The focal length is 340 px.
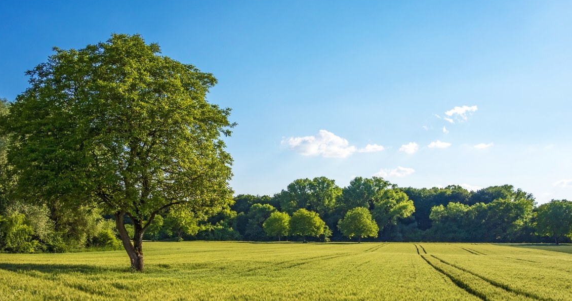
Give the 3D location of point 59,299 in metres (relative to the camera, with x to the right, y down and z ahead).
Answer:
(-7.39, 4.85, 10.99)

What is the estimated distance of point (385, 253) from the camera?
53102 millimetres

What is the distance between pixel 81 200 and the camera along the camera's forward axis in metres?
21.0

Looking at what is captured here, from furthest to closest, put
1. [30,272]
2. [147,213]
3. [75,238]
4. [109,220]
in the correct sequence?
[109,220]
[75,238]
[147,213]
[30,272]

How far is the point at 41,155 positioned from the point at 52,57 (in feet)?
27.1

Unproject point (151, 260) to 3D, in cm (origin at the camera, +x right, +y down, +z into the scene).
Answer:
(-1340, 1099, 3376)

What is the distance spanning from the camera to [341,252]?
53914mm

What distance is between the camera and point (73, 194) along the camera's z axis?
1971cm

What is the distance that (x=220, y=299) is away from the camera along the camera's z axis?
12.2m

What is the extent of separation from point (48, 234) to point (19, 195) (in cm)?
2784

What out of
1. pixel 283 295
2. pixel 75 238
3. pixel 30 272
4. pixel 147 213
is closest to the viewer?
pixel 283 295

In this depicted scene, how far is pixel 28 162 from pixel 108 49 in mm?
8057

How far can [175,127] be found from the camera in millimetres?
21508

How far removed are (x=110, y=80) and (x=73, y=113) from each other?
295cm

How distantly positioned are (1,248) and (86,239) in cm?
1342

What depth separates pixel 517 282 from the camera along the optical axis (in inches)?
742

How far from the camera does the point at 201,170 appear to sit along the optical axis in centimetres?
2200

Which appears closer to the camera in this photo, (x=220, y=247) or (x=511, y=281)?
(x=511, y=281)

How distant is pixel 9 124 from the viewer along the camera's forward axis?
2167 centimetres

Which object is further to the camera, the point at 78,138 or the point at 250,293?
the point at 78,138

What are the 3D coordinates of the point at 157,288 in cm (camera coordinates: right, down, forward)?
(-551, 590, 1452)

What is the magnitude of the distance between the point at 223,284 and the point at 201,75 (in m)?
15.1

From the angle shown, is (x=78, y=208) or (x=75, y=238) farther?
(x=75, y=238)
